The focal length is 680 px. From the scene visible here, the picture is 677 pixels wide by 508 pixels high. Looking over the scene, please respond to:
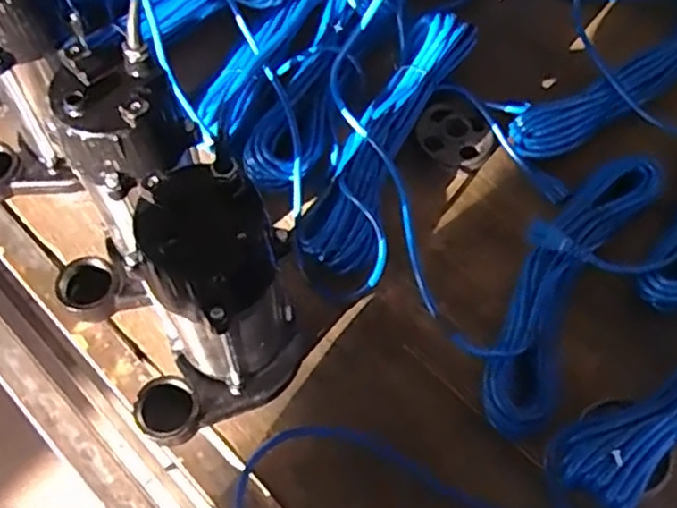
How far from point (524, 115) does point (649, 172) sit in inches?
5.91

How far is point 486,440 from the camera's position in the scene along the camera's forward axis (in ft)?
2.115

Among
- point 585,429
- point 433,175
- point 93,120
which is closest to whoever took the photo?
point 93,120

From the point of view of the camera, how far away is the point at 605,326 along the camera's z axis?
2.260 ft

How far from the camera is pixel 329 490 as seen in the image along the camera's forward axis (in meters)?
0.616

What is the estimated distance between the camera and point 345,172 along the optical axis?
2.415 ft

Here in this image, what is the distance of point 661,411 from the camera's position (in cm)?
57.6

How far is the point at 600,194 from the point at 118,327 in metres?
0.518

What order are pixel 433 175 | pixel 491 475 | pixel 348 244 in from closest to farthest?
pixel 491 475, pixel 348 244, pixel 433 175

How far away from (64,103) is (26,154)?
0.842 ft

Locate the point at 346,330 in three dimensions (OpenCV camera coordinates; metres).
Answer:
(0.009, 0.077, 0.692)

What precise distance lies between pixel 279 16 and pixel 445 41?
205 mm

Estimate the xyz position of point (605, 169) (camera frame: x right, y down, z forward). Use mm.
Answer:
(294, -93, 753)

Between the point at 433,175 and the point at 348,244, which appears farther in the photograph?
the point at 433,175

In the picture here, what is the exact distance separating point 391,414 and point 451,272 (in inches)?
6.54

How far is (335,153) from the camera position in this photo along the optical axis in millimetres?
760

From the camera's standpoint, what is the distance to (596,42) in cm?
91.1

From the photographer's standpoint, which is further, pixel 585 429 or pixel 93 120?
pixel 585 429

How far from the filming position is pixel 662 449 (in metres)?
0.561

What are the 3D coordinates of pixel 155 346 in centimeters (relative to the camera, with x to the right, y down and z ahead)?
(-18.3, 9.3, 68.6)

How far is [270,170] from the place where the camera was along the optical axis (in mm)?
731

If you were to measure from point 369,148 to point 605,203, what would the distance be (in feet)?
0.842

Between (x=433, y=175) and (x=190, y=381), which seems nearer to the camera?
(x=190, y=381)
